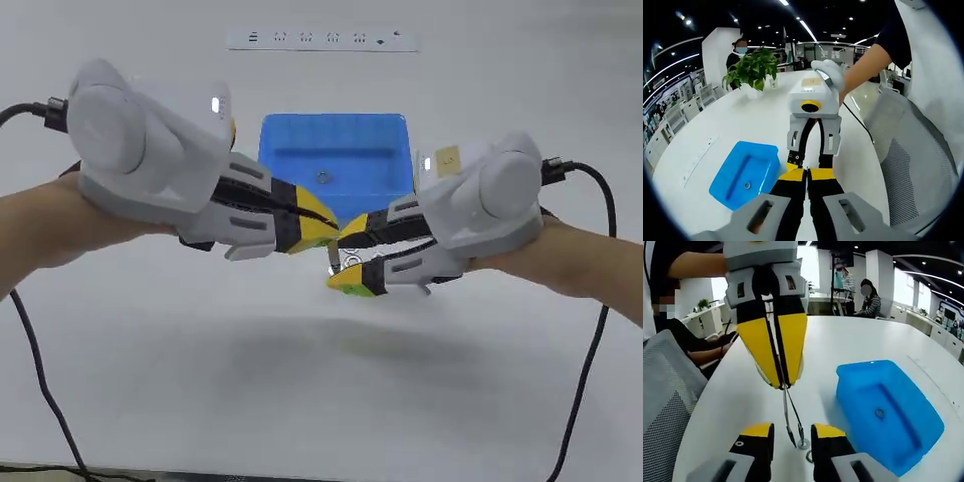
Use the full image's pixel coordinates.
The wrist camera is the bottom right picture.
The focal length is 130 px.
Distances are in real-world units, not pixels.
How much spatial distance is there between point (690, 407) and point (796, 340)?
10.23 inches

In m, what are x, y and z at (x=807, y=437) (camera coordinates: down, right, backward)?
(0.095, 0.007, -0.143)

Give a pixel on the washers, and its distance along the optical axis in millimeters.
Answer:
(803,445), 134 millimeters

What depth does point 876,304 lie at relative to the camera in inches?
63.77

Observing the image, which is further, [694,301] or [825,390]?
[694,301]

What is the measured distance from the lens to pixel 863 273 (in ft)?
11.369

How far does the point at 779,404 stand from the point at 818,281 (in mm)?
4490

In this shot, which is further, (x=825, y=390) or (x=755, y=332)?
(x=825, y=390)

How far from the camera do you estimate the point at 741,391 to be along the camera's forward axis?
0.207 metres

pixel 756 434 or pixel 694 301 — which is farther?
pixel 694 301

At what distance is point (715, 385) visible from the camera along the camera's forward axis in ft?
0.705

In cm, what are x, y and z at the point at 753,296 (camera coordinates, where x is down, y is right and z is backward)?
(-5.2, -3.8, -8.7)

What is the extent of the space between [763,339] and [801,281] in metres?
0.071

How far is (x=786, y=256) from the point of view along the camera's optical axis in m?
0.101

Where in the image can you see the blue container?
[903,457]

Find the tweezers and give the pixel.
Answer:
(786, 411)

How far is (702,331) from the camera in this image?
264.3 cm

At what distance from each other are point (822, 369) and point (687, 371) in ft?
0.944

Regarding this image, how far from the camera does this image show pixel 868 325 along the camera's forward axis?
559 millimetres

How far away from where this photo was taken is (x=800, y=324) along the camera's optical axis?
8.4 cm
